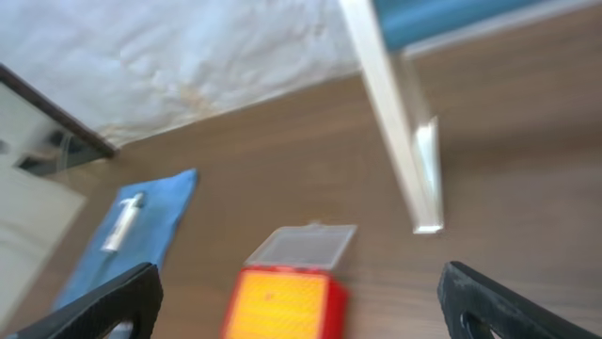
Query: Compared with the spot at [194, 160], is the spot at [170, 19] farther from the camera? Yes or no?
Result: No.
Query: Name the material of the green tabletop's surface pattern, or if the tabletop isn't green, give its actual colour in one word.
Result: Brown.
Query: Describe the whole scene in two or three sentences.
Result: A blurry view looks across a brown tabletop, with a red and orange box with a raised translucent lid near the bottom centre and a small whitish object resting on a blue cloth to the left. A pale upright post stands on the table towards the right, and a rough whitish surface is behind the table. Two dark gripper fingers reach in from the bottom corners.
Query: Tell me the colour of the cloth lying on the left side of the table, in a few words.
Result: Light blue.
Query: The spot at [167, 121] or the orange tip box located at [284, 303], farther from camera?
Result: spot at [167, 121]
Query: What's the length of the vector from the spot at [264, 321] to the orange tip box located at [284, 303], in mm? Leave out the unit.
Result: 28
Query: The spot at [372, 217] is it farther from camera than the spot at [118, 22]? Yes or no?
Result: No.
